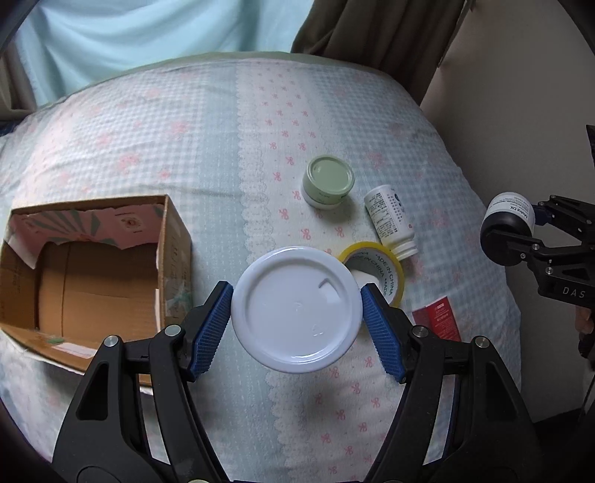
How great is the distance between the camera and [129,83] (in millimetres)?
375

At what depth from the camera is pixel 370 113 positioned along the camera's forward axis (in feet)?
1.451

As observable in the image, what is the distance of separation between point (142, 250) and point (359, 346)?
298 mm

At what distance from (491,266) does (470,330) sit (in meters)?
0.154

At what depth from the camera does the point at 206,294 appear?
0.813 feet

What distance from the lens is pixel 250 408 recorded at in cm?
19.5

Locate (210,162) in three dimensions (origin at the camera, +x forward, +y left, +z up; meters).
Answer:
(0.319, 0.133, 0.099)

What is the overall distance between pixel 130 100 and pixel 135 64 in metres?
0.470

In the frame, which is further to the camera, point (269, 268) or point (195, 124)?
point (195, 124)

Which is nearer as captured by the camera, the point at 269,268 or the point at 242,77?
the point at 269,268

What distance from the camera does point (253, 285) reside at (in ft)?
0.373

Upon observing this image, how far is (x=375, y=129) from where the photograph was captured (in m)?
0.421

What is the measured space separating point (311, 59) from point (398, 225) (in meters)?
0.533

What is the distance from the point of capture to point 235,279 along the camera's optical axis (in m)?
0.262

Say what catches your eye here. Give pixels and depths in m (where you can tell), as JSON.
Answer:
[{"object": "open cardboard box", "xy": [93, 268]}, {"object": "white lid", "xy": [297, 309], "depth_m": 0.112}]

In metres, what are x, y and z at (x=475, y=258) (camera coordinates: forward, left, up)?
(0.332, -0.330, -0.058)

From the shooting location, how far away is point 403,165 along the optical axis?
39.0cm

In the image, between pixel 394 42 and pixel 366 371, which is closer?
pixel 366 371
